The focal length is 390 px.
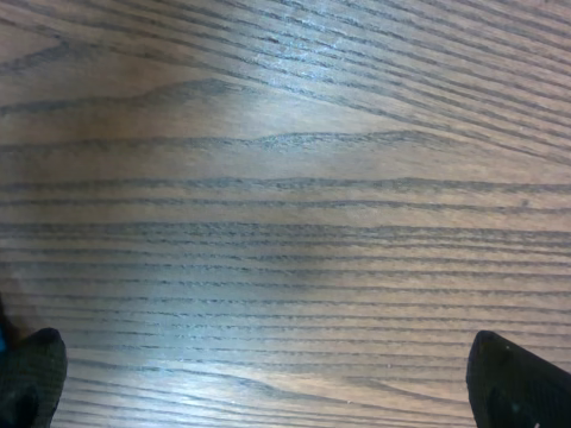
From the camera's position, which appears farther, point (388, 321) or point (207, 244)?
point (388, 321)

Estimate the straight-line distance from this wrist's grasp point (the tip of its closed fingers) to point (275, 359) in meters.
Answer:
0.090

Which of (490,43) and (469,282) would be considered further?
(469,282)

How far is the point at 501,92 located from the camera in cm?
15.8

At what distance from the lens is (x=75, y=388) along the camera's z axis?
0.538 ft

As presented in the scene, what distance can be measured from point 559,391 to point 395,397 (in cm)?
14.6

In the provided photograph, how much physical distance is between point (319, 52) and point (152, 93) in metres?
0.061

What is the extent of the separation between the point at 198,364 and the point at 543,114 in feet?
0.595

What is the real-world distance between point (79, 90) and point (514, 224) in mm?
187

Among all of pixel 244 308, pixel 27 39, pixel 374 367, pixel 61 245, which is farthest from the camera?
pixel 374 367

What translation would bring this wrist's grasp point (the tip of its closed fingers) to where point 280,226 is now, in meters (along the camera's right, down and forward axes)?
(0.005, -0.029, 0.063)

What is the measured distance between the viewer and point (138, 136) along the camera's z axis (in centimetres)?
13.6

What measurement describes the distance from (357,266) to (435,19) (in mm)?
101

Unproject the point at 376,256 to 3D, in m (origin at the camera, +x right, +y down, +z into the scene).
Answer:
(0.039, 0.018, 0.171)

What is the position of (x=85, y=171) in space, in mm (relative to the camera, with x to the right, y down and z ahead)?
(-73, -15, 136)

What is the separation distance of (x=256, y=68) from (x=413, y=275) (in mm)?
112

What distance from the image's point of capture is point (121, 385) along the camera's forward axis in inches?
6.61

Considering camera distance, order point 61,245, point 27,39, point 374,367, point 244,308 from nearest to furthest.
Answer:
point 27,39, point 61,245, point 244,308, point 374,367

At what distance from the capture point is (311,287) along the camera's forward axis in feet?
0.557

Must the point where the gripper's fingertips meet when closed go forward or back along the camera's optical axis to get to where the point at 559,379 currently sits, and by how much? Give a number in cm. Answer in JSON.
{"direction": "back", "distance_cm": 2.3}

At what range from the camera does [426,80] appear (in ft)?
0.492

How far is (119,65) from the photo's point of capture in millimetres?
128

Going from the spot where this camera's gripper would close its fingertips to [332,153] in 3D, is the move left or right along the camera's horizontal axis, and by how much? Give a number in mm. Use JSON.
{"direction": "right", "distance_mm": 25}

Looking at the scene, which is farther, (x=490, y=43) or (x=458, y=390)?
(x=458, y=390)

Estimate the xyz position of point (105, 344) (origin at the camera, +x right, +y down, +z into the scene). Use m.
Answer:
(-0.077, 0.056, 0.160)

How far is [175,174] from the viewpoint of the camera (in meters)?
0.143

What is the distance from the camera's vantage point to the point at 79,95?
0.128 m
